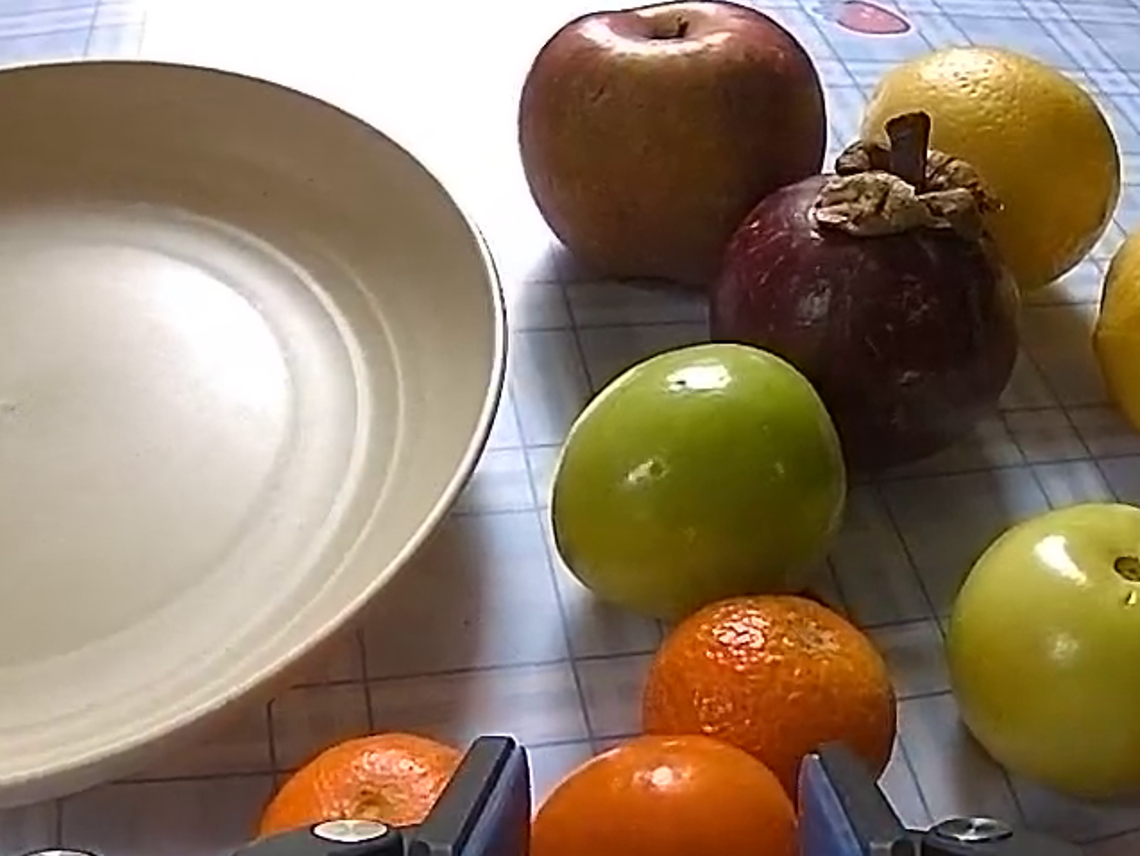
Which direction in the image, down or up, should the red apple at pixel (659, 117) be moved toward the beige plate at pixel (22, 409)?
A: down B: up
A
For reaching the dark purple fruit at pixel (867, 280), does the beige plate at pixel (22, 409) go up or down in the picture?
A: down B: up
B
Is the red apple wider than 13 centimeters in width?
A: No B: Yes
A
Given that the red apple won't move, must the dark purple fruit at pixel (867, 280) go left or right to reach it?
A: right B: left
B
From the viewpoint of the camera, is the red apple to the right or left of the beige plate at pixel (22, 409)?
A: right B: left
A
